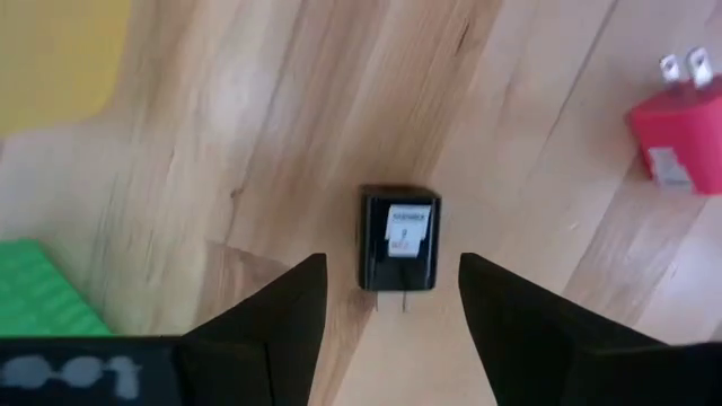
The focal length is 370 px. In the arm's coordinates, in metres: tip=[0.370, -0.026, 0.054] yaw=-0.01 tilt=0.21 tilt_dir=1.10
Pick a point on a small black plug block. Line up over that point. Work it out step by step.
Small black plug block: pixel (397, 239)
Where the gripper would land: (383, 245)
Offset right in the image ≈ 0.005 m
Offset up in the image ≈ 0.003 m
Image right, in the arm's axes = (cos(yaw), sin(yaw)) = (cos(-0.01), sin(-0.01)) = (1.000, -0.010)
Image up, in the arm's axes = (-sin(yaw), cos(yaw)) = (0.010, 1.000)
Move = offset right × image right + offset up × image up = 0.005 × (1.000, -0.010) + 0.003 × (0.010, 1.000) = (0.005, 0.003) m
Goal = tip + move = (0.370, -0.026) + (0.005, 0.003) = (0.375, -0.023) m
Length of the move = √(0.005² + 0.003²) = 0.006 m
Already lined up (within 0.02 m)? 0.006 < 0.02, so yes
